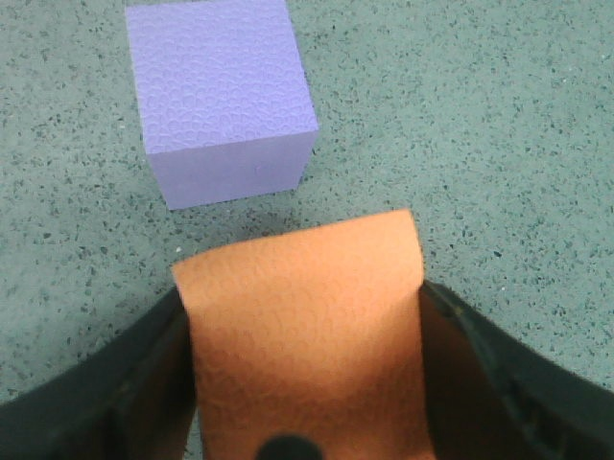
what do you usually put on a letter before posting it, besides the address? a postage stamp
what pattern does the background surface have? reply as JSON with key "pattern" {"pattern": "small dark speckles"}
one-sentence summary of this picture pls An orange block sits between dark gripper fingers at the bottom, with a light purple block behind it on a grey-green surface.
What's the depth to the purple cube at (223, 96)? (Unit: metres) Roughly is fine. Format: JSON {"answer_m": 0.17}
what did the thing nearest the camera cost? can't tell from a photo
